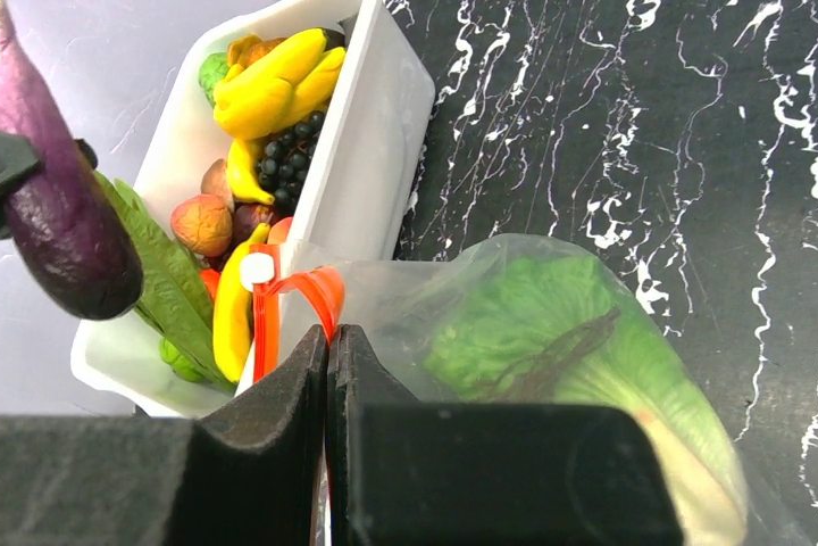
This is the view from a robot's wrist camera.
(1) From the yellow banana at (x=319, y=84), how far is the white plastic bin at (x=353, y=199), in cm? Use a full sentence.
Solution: Taking depth into account, the yellow banana at (x=319, y=84) and the white plastic bin at (x=353, y=199) are 13.1 centimetres apart.
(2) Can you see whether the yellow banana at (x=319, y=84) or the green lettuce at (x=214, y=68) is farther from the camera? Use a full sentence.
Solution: Of the yellow banana at (x=319, y=84) and the green lettuce at (x=214, y=68), the more remote from the camera is the green lettuce.
